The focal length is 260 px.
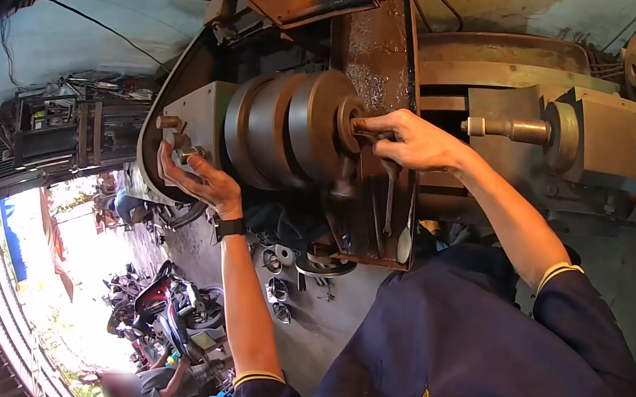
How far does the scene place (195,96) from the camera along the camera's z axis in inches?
15.07

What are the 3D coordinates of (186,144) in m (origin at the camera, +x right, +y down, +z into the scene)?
(-0.233, -0.095, 0.407)

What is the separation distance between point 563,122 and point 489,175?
0.113m

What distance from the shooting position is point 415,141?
0.265 m

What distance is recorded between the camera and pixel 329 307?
163.6cm

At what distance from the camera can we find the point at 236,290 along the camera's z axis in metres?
0.355

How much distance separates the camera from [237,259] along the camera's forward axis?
364mm

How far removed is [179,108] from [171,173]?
0.174 metres

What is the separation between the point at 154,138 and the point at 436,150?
54.2 cm

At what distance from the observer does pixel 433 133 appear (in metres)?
0.267

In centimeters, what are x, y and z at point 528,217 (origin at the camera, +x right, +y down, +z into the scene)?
(24.4, 1.9, 22.9)

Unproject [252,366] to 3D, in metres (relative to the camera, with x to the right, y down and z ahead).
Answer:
(-0.102, 0.237, 0.307)

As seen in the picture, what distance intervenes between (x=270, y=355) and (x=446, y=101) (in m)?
0.564

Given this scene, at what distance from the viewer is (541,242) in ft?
0.711

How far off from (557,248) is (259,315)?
0.420 meters

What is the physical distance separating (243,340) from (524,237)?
40.1 centimetres

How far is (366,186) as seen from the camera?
0.520m

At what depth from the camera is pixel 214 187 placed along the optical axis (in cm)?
33.2
